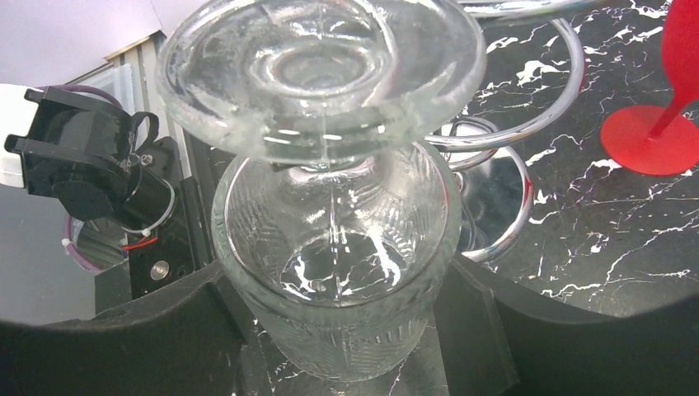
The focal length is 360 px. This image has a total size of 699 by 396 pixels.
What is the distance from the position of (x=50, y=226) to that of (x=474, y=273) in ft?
1.654

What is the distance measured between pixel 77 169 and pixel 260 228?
253 millimetres

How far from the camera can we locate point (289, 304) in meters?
0.096

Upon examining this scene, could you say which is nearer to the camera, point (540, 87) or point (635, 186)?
point (635, 186)

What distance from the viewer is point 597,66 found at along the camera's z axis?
35.7 cm

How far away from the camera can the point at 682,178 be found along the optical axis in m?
0.291

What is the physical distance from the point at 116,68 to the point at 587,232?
0.650 meters

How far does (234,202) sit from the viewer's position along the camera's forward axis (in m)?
0.101

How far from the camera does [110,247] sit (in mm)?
390

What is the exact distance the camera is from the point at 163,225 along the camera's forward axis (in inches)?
14.77

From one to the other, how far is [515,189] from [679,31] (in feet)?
0.479

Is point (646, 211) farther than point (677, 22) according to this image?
Yes

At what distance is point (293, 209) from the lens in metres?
0.099

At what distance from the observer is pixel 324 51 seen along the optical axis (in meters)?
0.077

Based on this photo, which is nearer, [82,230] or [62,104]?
[62,104]

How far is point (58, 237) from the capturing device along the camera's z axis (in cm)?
41.0

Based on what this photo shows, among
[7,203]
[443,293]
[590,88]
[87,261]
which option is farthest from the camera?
[7,203]

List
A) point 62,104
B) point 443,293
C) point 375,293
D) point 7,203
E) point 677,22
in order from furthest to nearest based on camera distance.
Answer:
point 7,203 > point 62,104 > point 677,22 > point 443,293 > point 375,293

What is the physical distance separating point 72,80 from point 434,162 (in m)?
0.671

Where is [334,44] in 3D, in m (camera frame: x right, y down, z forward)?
(-0.003, -0.034, 0.077)

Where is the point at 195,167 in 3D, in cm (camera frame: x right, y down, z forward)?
(-18.0, -4.0, 41.6)

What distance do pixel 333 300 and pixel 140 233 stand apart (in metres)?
0.347

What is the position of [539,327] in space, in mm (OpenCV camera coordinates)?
(34, 23, 64)
